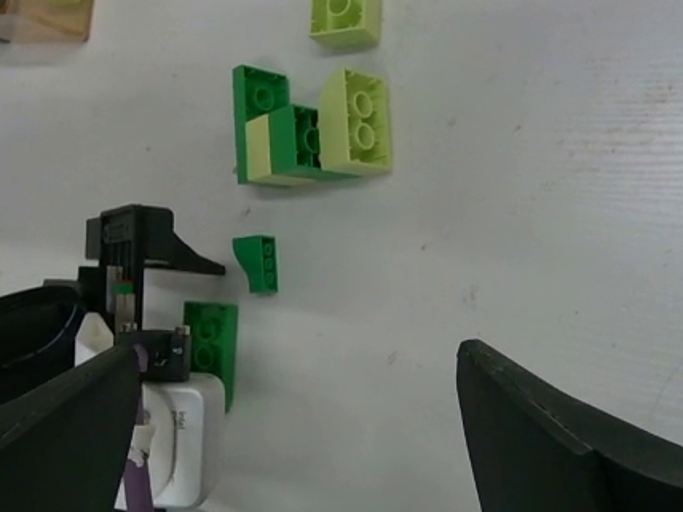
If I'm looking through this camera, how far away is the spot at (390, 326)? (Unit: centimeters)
Approximately 32.7 centimeters.
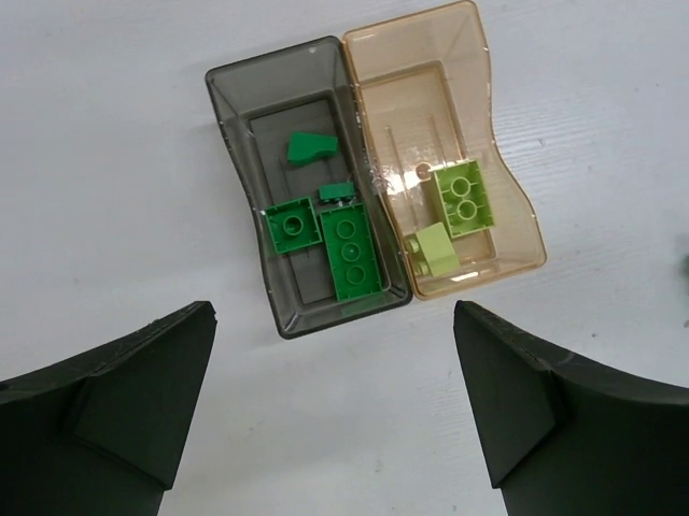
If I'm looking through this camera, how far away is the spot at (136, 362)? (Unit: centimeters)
Approximately 9.5 centimeters.
